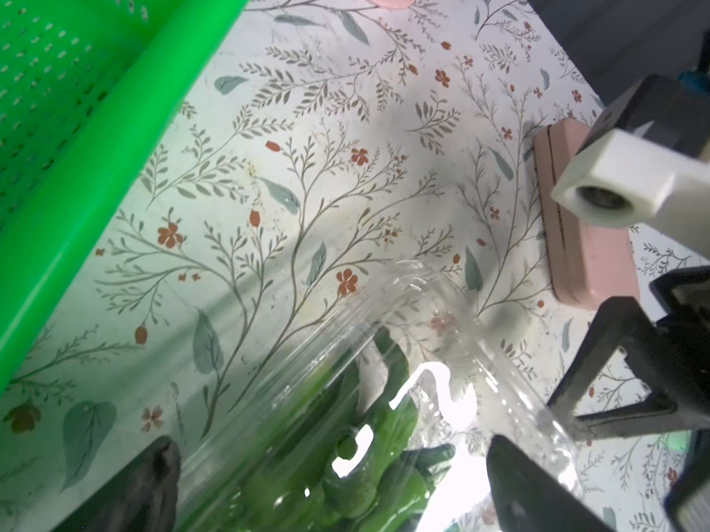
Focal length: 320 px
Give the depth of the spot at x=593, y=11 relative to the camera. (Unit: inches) 16.7 inches
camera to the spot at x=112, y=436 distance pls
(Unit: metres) 0.134 metres
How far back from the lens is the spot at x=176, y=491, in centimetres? 9.0 centimetres
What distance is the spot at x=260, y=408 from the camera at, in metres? 0.164 metres
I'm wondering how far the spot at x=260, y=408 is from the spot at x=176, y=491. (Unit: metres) 0.074 metres
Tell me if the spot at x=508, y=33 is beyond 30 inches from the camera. no
